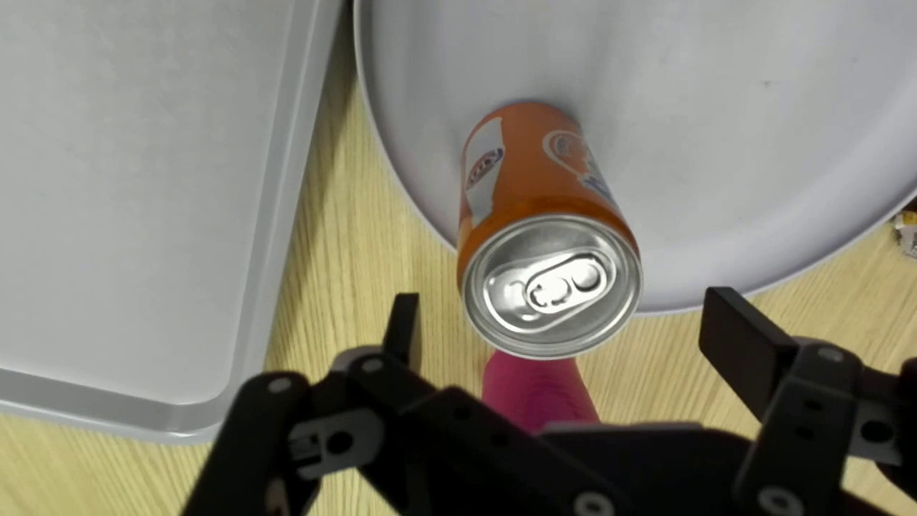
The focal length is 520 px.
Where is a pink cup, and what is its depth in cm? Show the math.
Pixel: (537, 391)
Edge pixels: (482, 388), (591, 400)
Span in pixels = √((591 − 482)² + (400 − 388)²) = 110 px
Real span ≈ 6.0 cm
Distance = focal length × real span ÷ span in pixels = 520 × 6.0 ÷ 110 = 28.4 cm
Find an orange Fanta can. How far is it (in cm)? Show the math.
Pixel: (529, 171)
Edge pixels: (456, 272), (610, 196)
Span in pixels = √((610 − 456)² + (272 − 196)²) = 172 px
Real span ≈ 5.3 cm
Distance = focal length × real span ÷ span in pixels = 520 × 5.3 ÷ 172 = 16.0 cm
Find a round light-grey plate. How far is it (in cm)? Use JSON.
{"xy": [730, 158], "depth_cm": 24.4}
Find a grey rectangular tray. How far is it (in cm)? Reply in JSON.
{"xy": [136, 179], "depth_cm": 24.8}
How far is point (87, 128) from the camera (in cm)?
23.4
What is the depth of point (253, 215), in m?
0.258
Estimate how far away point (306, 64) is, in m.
0.207
